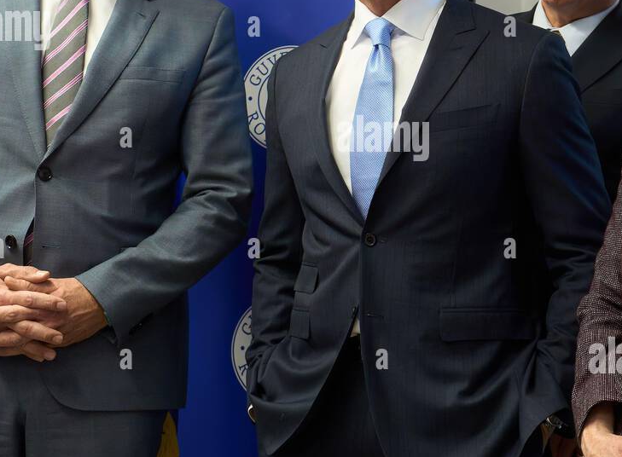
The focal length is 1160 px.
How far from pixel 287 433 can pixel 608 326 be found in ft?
2.35

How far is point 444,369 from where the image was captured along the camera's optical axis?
2407 mm

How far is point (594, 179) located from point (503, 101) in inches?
10.2

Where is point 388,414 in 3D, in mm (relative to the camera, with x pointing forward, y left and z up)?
(2398, -160, -382)

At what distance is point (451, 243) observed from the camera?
7.99 ft

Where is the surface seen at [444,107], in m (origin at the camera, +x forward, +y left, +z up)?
(2.49, -0.29, 0.26)

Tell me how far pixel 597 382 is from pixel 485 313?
308 mm

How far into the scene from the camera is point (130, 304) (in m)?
2.59

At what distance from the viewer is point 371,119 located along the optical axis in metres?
2.54

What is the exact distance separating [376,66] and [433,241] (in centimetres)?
43

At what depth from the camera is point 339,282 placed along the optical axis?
2487 mm

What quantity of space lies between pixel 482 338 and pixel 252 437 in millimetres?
1055

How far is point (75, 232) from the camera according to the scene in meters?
2.65

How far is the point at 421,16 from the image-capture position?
2633 mm

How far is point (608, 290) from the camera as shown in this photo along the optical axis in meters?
2.28

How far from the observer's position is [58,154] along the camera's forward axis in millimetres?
2669

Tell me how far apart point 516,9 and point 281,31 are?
1.97 m

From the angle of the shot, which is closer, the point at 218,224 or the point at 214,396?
the point at 218,224

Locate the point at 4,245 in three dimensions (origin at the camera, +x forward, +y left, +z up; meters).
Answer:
(2.65, 0.68, -0.04)

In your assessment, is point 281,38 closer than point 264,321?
No

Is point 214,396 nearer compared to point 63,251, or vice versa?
point 63,251
